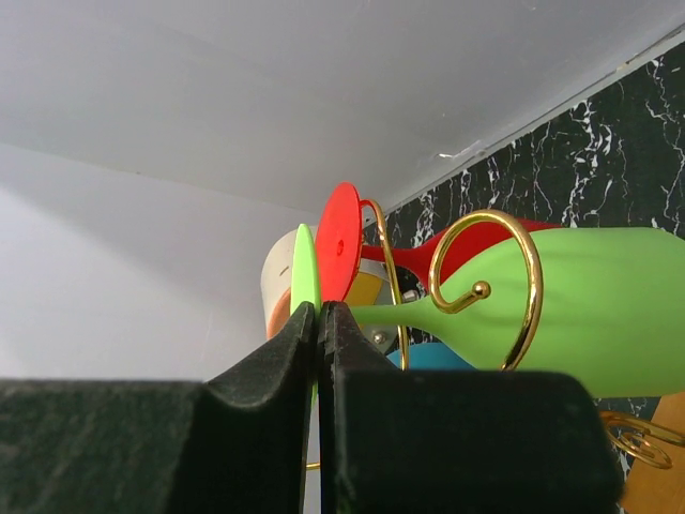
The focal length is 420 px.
**Question:** Let me know the depth of the spot at pixel (439, 311). Use centimetres. No need to be exact. Digits only.
**Answer:** 17

**Question:** Which one's further back, the spot at pixel (454, 190) or the spot at pixel (161, 31)?
**Answer:** spot at pixel (454, 190)

**Question:** how far is it the spot at pixel (200, 486) to the spot at pixel (15, 191)
Use centimetres. No need to be exact. Digits only.
**Answer:** 96

**Question:** From the camera's point of view, is the spot at pixel (492, 399) or the spot at pixel (15, 191) farther away?
**Answer:** spot at pixel (15, 191)

